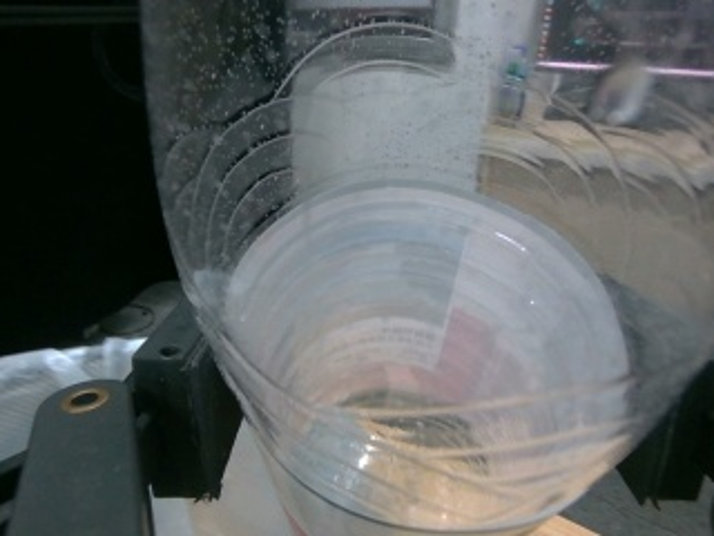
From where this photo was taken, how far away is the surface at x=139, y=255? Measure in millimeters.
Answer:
1515 mm
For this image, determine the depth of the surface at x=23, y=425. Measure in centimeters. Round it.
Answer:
29 cm
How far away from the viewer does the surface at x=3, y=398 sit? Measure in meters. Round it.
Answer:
0.28 m
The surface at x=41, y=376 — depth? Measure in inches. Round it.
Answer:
11 in
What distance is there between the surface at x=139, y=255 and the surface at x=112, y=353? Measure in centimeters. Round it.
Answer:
133 cm
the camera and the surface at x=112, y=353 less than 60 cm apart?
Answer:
Yes
